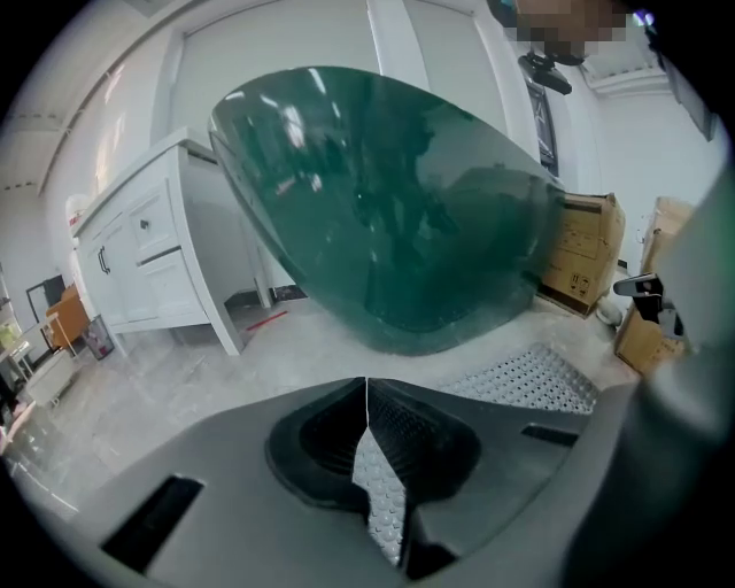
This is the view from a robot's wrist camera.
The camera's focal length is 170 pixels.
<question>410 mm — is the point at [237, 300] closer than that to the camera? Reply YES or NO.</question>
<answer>NO</answer>
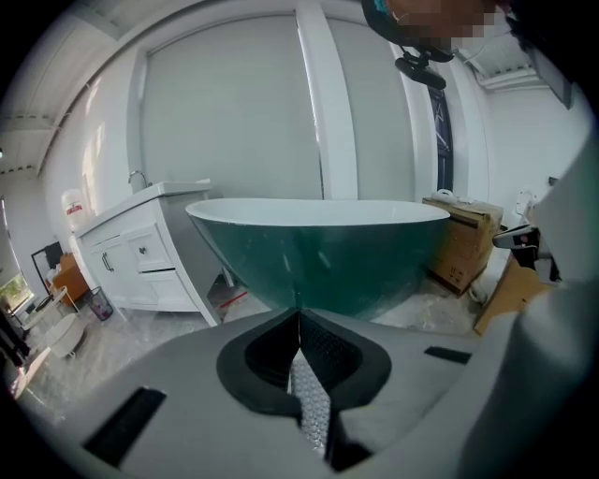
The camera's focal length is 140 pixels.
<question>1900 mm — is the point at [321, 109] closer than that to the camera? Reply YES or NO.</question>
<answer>YES</answer>
